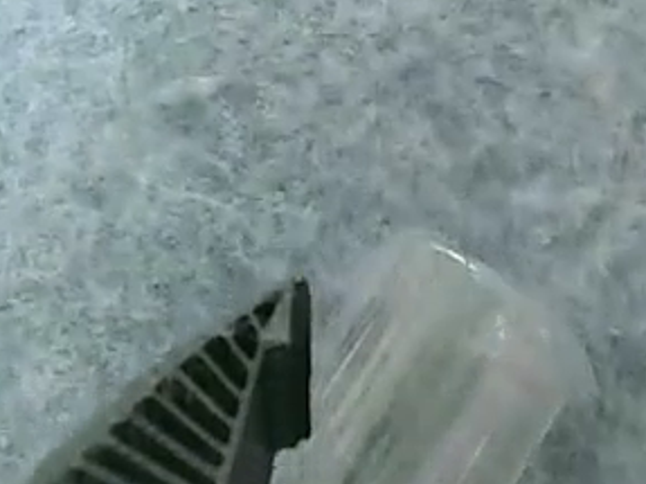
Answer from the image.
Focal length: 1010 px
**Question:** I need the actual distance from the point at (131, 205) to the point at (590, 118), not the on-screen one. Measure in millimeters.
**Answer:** Just about 103 mm.

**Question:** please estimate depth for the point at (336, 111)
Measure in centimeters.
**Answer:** About 22.9 cm from the camera.

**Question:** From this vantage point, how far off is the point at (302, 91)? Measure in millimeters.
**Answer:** 232 mm, roughly.

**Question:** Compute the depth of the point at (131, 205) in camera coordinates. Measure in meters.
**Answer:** I'd estimate 0.232 m.

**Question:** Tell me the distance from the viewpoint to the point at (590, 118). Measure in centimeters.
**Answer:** It's roughly 21.4 cm from the lens.

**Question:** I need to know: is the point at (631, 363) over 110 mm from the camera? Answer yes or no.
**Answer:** Yes.

